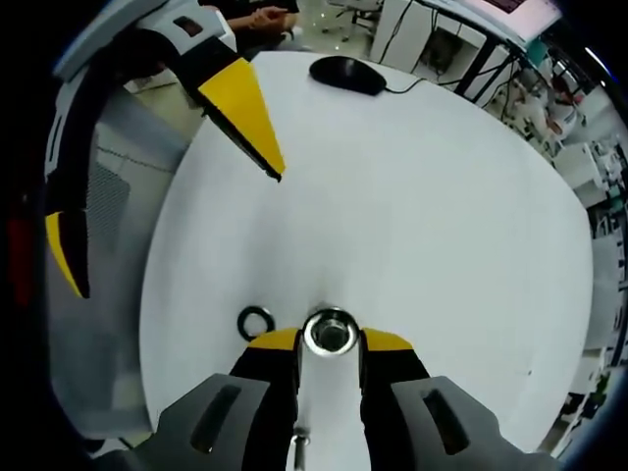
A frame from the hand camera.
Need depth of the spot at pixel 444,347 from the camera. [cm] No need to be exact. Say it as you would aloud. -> seventeen centimetres
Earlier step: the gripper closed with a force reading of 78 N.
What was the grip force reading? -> 78 N
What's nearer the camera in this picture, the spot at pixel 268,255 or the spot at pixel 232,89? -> the spot at pixel 232,89
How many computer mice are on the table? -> Just one
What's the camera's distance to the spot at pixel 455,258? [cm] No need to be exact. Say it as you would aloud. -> nineteen centimetres
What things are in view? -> A white table with a computer mouse, a dark ring, a round metal piece and grippers with yellow tips.
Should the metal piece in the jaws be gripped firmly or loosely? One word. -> Firmly
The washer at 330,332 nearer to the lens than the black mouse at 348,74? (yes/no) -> yes
